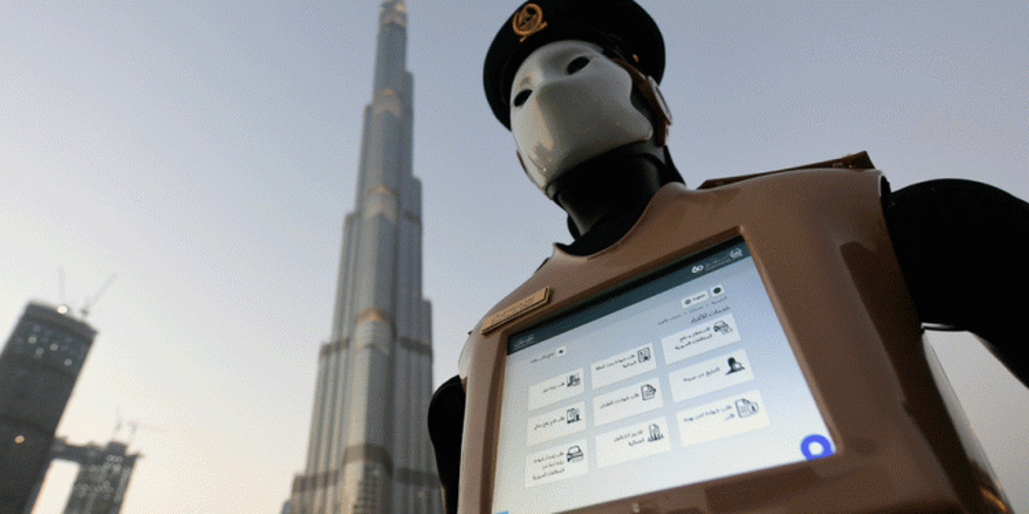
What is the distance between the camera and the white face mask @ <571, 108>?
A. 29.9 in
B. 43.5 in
A
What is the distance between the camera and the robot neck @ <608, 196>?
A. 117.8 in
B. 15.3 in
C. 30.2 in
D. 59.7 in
C
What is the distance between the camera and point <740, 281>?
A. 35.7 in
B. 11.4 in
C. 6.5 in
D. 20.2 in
D
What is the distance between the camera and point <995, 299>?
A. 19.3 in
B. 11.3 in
A
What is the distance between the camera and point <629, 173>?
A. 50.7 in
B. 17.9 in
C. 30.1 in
C
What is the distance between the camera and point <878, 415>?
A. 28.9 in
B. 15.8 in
B
